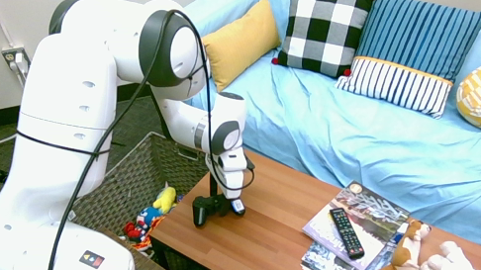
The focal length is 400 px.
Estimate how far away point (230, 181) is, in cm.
104.7
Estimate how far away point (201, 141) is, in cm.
95.5
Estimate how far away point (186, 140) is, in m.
0.97
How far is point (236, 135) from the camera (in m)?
0.99
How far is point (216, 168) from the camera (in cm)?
113.7
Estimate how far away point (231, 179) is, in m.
1.05
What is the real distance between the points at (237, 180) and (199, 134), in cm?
17.2
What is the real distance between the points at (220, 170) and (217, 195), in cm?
14.2
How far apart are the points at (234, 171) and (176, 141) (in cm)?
16.5
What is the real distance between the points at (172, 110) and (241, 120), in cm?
19.3
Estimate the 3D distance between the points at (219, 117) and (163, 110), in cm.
13.1
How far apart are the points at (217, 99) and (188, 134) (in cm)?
12.0
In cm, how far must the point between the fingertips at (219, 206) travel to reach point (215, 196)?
4.1
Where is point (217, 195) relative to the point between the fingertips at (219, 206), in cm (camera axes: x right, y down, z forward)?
-0.8, -3.2, 2.7
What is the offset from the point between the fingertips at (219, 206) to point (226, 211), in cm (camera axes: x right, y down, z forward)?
2.4, 1.2, -4.6
